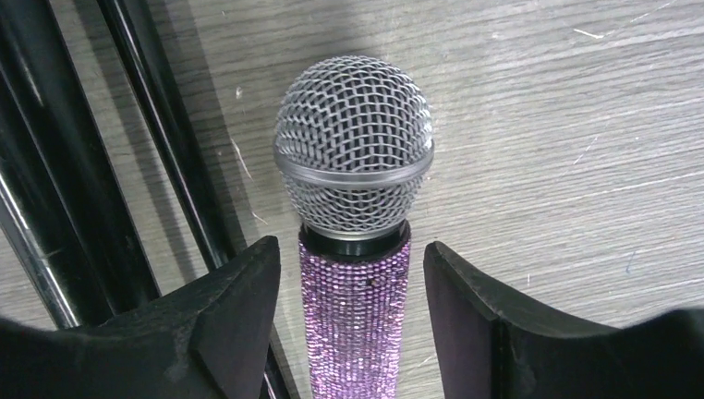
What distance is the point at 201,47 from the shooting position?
133mm

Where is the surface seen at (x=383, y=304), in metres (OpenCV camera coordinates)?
(0.010, 0.034, 0.130)

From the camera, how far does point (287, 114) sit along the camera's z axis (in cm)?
11.3

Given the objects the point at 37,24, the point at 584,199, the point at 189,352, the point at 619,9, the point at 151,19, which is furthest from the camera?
the point at 584,199

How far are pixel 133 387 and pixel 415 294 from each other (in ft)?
0.501

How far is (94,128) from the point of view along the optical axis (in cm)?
11.5

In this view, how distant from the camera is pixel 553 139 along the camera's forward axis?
163 mm

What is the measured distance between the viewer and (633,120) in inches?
6.44

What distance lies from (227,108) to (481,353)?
0.373ft

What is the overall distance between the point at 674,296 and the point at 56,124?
0.289 meters

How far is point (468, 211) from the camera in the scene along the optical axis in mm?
175

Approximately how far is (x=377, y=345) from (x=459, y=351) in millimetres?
42

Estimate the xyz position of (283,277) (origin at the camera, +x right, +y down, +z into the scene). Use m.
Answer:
(-0.031, 0.035, 0.179)

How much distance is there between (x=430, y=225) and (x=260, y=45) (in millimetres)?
100

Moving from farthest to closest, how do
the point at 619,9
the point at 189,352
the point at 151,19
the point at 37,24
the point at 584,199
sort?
the point at 584,199
the point at 619,9
the point at 151,19
the point at 37,24
the point at 189,352

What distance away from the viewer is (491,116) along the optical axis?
0.156 metres

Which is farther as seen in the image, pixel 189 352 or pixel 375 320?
pixel 375 320

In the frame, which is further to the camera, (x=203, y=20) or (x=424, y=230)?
(x=424, y=230)

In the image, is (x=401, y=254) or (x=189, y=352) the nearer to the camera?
(x=189, y=352)

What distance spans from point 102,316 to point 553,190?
0.178 meters

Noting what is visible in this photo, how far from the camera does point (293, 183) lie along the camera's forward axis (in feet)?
0.379

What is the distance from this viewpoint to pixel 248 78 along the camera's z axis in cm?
13.9

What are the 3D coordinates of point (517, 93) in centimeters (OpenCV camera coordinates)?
(6.4, -4.1, 15.3)
